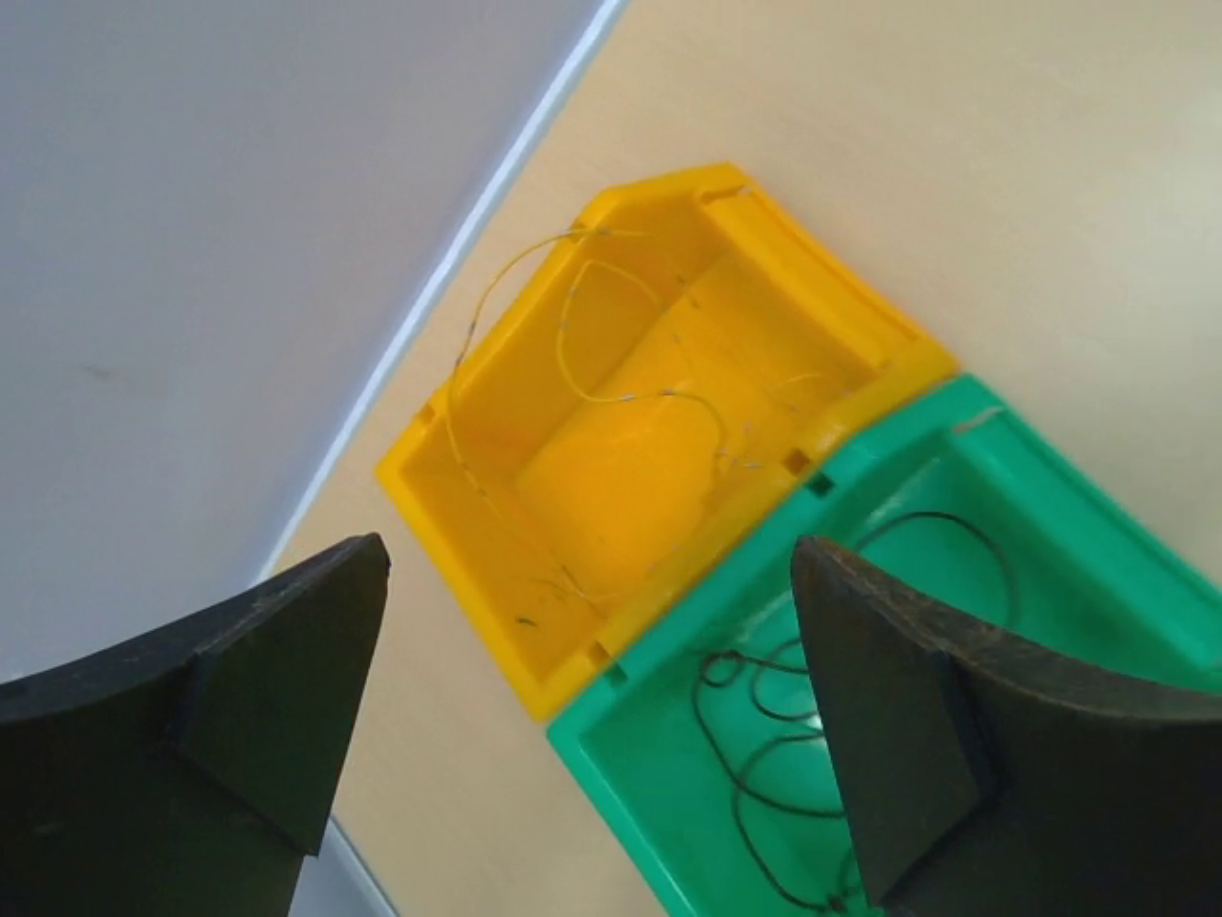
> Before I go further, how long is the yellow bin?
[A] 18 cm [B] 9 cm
[A]
